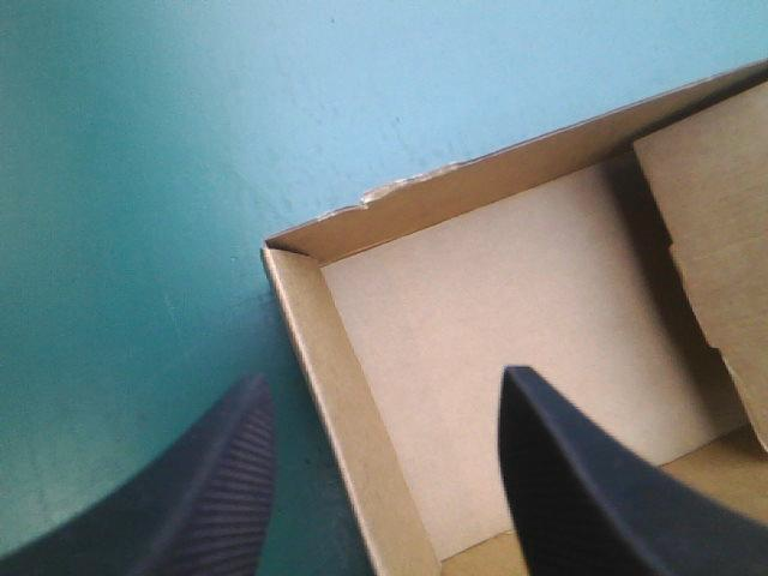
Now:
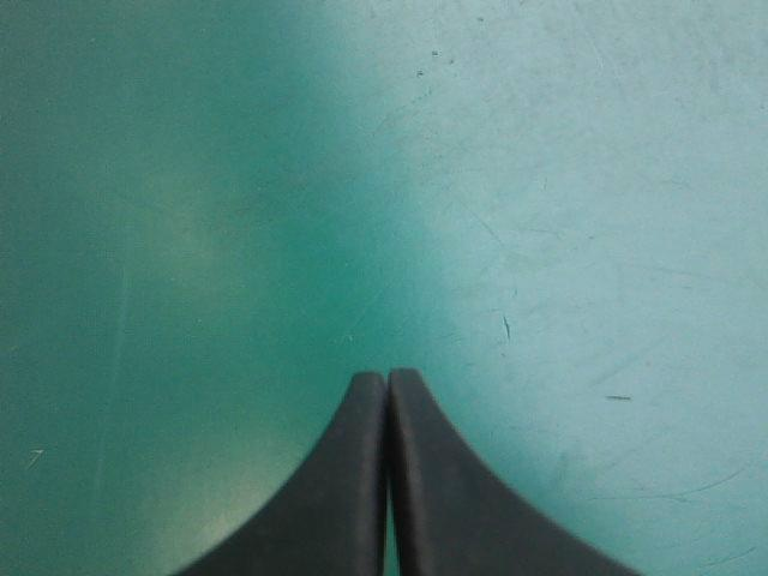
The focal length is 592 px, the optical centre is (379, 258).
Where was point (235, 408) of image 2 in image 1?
out of view
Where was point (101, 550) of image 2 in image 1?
out of view
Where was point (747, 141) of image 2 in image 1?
out of view
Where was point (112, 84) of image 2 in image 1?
out of view
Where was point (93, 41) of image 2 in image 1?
out of view
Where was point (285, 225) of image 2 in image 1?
out of view
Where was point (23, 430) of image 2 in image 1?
out of view
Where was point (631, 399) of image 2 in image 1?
out of view
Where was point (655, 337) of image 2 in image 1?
out of view
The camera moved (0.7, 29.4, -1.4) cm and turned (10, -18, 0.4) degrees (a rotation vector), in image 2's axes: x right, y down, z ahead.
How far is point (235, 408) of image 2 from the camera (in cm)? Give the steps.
In image 1: out of view, so can't triangulate
Estimated depth ≈ 27.5 cm
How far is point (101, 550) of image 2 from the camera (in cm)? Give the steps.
In image 1: out of view, so can't triangulate
Estimated depth ≈ 26.8 cm
